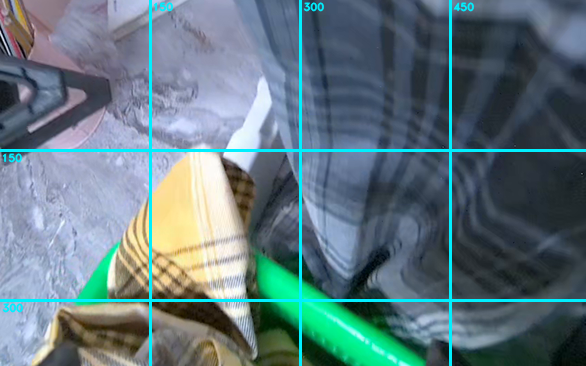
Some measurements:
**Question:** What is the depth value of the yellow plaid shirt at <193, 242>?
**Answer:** ~27.7 cm

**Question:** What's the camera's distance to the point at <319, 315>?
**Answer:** ~26.0 cm

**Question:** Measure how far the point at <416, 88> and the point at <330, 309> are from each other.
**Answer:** ~17.1 cm

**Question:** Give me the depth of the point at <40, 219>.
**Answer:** ~51.7 cm

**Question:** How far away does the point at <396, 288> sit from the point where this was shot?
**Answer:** ~22.8 cm

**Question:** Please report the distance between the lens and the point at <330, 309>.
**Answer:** ~25.8 cm

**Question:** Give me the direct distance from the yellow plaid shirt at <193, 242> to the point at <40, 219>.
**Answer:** ~33.1 cm

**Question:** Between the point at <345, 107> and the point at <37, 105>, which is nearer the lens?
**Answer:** The point at <345, 107>

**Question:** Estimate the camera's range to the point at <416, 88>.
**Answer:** ~10.7 cm

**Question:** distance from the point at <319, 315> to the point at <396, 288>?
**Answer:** ~5.0 cm

